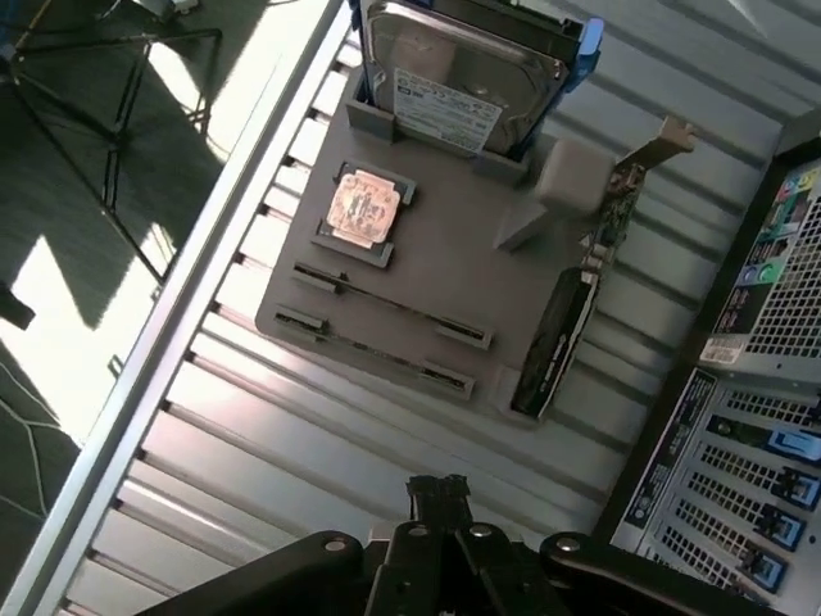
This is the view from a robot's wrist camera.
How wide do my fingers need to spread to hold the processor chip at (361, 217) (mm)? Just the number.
43
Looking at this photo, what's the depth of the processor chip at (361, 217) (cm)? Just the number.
35.0
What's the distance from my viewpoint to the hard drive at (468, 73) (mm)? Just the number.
248
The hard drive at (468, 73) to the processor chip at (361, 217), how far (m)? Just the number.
0.130
